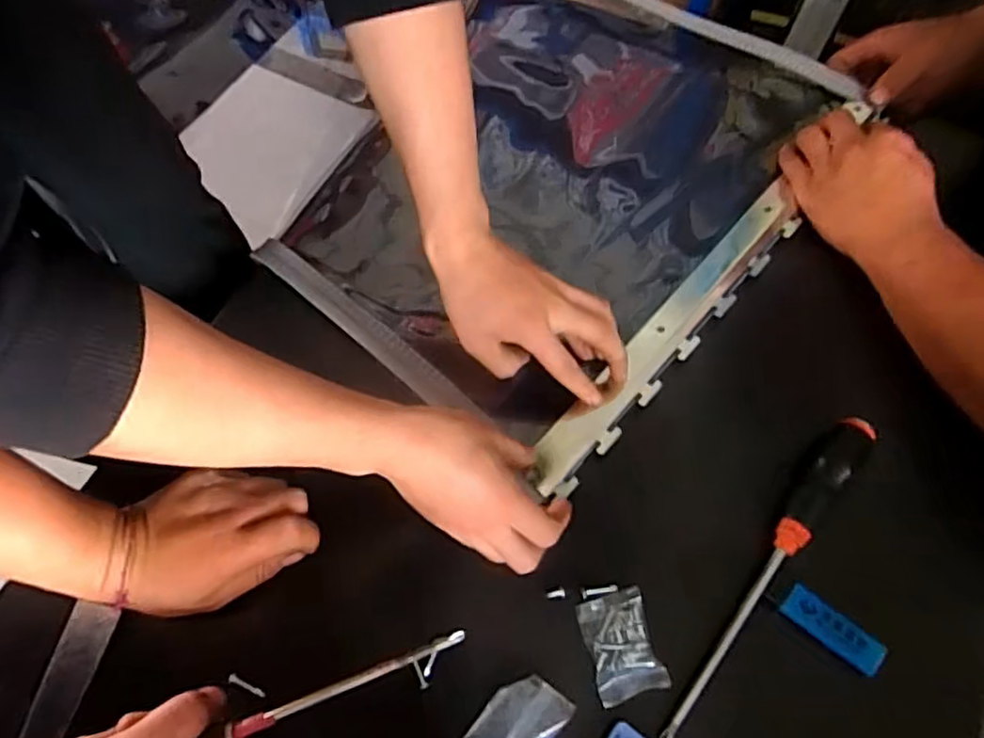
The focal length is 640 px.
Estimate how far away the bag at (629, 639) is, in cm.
40.8
